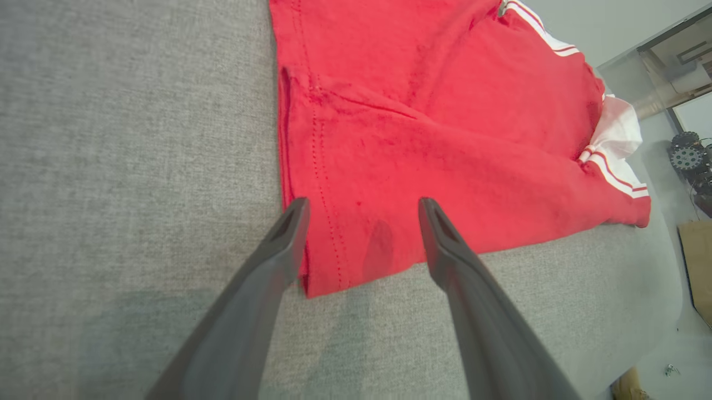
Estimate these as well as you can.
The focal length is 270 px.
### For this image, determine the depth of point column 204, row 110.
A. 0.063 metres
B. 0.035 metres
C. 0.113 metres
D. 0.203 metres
C.

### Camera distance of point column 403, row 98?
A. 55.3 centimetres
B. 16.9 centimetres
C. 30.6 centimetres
B.

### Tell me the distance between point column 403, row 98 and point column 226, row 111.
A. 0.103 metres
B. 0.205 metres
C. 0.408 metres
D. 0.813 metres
A.

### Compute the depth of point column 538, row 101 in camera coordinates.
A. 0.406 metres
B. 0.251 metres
B.

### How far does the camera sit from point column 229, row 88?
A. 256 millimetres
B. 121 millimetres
B.

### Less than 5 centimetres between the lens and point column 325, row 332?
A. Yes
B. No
B.

